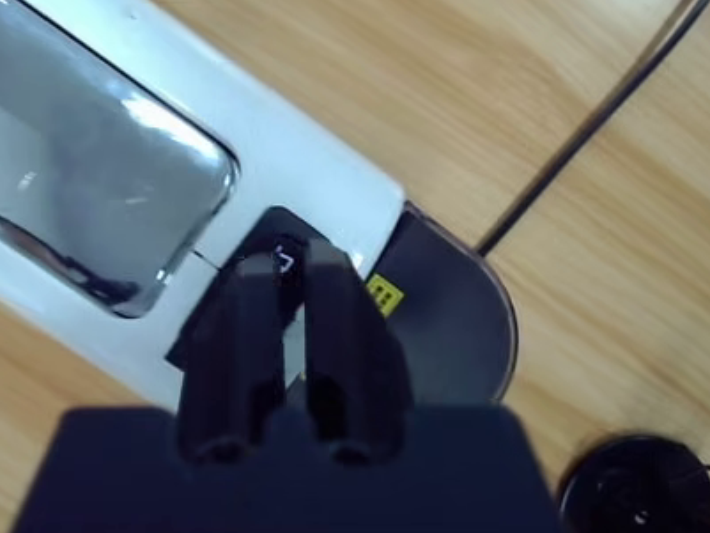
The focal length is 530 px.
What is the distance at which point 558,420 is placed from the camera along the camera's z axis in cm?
37.4

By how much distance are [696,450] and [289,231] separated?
1.269 ft

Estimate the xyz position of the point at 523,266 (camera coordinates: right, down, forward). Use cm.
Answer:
(11.1, 0.0, 36.7)

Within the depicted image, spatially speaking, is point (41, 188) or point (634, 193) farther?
point (634, 193)

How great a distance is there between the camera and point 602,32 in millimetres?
370

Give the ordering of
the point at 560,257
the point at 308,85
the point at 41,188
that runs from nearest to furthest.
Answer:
the point at 41,188, the point at 308,85, the point at 560,257

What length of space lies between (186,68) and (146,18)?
0.062 feet

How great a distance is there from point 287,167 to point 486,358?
0.336 feet

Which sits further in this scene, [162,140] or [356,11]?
[356,11]

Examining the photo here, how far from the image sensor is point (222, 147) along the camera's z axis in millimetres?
127

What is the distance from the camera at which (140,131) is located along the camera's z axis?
12.2 centimetres

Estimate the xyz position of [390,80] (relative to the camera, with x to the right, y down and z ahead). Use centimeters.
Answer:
(2.2, -12.1, 35.2)

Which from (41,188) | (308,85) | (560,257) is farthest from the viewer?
(560,257)

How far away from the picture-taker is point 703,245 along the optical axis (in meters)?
0.384

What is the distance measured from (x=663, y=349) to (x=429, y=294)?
27.2cm

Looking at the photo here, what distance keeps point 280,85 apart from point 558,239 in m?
0.210

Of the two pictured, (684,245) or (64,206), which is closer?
(64,206)

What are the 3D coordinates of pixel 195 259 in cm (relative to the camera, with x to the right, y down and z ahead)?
(-3.8, -0.2, 12.4)

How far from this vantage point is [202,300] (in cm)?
12.4

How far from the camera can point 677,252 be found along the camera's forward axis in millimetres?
382

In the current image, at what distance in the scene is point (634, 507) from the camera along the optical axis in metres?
0.366

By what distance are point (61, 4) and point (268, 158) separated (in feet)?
0.211

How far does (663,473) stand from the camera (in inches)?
14.72
